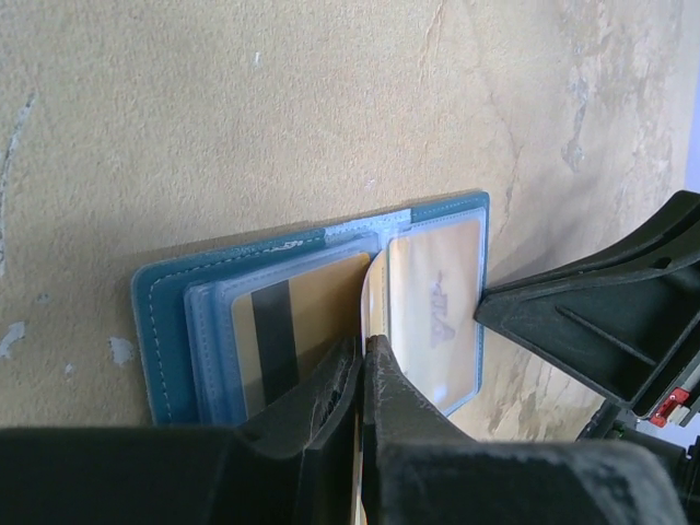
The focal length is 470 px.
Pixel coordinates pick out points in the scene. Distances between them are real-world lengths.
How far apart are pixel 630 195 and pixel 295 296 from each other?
14.02 inches

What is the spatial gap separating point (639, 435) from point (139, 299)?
1.498 feet

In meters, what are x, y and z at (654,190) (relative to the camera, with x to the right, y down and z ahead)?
(0.298, -0.070, 0.435)

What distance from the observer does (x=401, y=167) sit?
0.17 m

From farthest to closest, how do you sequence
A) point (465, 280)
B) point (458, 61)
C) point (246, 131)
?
point (465, 280), point (458, 61), point (246, 131)

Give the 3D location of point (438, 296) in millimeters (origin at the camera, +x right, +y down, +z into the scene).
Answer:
(37, 15, 195)

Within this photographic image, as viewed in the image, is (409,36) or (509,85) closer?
(409,36)

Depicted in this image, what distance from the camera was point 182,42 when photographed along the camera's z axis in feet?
0.37

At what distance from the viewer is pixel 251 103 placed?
0.13 metres

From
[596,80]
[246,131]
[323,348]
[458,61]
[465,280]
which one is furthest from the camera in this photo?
[596,80]

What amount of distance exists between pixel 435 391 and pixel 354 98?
0.420ft

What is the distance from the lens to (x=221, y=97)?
122mm

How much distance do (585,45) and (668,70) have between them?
8.05 inches

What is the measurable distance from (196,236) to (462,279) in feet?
0.40

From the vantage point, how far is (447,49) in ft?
0.59

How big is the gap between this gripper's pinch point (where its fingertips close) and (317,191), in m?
0.05

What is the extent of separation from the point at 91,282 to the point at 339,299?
0.242ft

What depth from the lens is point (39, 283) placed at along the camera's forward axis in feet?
0.33

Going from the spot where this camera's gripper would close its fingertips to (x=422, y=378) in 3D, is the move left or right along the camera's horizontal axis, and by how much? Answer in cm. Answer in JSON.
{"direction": "right", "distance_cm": 2.6}

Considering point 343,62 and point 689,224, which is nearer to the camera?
point 343,62

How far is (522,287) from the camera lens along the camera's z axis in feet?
0.70

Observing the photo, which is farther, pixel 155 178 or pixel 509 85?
pixel 509 85

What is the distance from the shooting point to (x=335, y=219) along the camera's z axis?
15.5 centimetres

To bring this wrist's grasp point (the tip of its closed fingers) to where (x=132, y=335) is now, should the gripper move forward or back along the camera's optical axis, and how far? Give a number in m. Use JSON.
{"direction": "back", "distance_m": 0.031}

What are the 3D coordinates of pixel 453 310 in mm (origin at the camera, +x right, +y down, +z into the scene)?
(46, 21, 205)

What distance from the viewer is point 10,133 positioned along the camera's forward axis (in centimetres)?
9.5

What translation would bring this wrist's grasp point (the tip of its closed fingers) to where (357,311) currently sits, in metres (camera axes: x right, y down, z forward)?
(-0.002, -0.009, 0.017)
